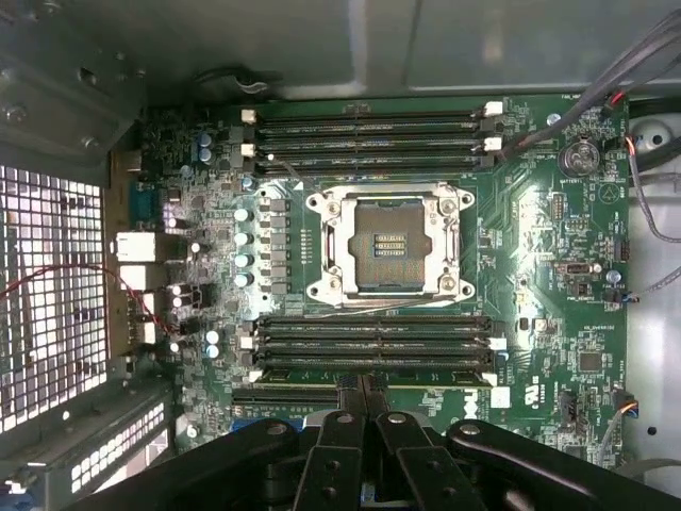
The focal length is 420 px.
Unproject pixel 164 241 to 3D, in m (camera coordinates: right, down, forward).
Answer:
(-0.108, -0.012, 0.257)

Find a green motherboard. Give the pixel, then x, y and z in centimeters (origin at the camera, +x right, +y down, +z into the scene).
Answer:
(532,266), at (11.9, 0.4, 25.6)

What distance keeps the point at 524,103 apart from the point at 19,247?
0.279 m

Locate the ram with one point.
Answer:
[367,373]

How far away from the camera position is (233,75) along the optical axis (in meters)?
0.230

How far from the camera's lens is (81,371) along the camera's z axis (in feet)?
0.724

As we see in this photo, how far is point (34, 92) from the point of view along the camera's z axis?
0.162 metres

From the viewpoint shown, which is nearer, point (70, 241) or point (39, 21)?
point (39, 21)

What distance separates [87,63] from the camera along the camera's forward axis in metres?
0.184

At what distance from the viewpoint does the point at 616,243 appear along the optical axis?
25.0cm

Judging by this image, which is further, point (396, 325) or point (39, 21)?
point (396, 325)

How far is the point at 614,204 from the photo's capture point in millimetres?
252

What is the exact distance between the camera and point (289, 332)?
0.877ft

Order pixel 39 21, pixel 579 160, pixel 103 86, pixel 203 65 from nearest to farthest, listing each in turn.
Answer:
pixel 39 21 < pixel 103 86 < pixel 203 65 < pixel 579 160

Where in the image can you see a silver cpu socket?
(388, 243)

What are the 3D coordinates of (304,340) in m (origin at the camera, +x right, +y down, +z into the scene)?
(-0.022, 0.050, 0.266)

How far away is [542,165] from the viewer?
25.5 cm

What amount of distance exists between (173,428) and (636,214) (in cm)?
32.4

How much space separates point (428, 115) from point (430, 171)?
3.4cm

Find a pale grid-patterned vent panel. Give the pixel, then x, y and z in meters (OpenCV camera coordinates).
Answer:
(48, 287), at (-0.140, 0.013, 0.199)

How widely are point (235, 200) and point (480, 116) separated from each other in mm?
160

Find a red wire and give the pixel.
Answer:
(128, 287)
